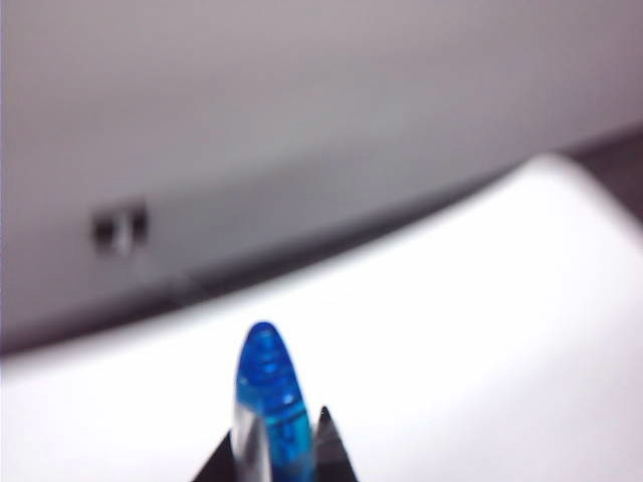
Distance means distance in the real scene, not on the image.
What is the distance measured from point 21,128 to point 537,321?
594 millimetres

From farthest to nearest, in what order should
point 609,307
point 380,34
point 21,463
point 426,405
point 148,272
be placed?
point 148,272 → point 380,34 → point 609,307 → point 426,405 → point 21,463

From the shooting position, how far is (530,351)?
43.2 cm

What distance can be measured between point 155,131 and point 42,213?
0.638 ft

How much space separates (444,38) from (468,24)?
0.04 metres

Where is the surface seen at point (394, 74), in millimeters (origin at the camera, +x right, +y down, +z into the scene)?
(102, -265, 724)

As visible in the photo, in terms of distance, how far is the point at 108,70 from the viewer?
1.694 ft

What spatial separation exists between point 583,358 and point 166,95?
555mm

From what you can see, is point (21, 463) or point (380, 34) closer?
point (21, 463)

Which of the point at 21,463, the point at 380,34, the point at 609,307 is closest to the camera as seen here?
the point at 21,463

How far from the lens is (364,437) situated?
362mm

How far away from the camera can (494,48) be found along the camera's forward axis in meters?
0.78

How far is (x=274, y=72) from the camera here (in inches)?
24.62

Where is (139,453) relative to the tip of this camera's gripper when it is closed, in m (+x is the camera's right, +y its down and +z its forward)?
(-0.126, 0.112, 0.230)

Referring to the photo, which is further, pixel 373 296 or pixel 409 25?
pixel 409 25

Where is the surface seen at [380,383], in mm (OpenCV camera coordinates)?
(43, 120, 389)

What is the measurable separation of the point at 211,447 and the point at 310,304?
14.3 centimetres

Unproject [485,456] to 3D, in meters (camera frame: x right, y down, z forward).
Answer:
(0.125, 0.172, 0.369)

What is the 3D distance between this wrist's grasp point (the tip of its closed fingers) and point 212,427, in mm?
281

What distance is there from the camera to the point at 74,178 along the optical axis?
607 mm

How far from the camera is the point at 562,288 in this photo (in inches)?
19.02

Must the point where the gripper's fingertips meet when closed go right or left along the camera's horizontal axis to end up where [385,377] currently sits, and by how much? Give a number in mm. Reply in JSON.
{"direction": "right", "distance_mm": 57}

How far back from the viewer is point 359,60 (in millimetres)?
672

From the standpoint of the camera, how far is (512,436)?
1.252 ft

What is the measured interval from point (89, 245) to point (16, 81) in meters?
0.30

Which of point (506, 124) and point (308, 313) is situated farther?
point (506, 124)

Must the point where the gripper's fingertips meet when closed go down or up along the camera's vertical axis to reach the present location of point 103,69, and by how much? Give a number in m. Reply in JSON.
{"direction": "up", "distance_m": 0.231}
